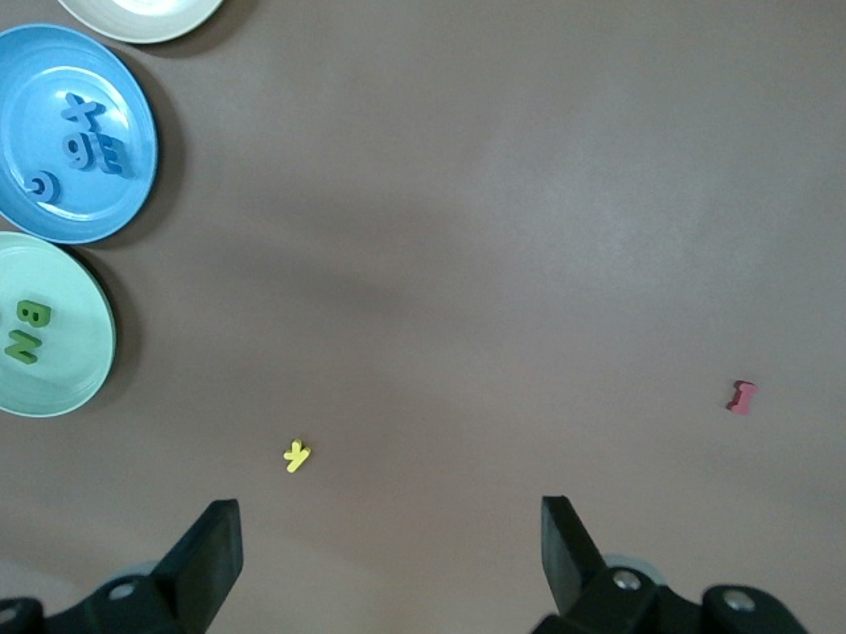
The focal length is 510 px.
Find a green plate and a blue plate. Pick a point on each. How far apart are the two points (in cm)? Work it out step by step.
Green plate: at (57, 324), depth ≈ 54.4 cm
Blue plate: at (77, 128), depth ≈ 49.9 cm
Gap across the image ≈ 20.0 cm
Depth gap = 54.4 - 49.9 = 4.5 cm
Straight-line distance = sqrt(gap across the image^2 + depth gap^2) = sqrt(20.0^2 + 4.5^2) = 20.5 cm
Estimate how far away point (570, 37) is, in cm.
44.9
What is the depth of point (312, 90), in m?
0.48
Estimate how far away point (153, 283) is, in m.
0.53
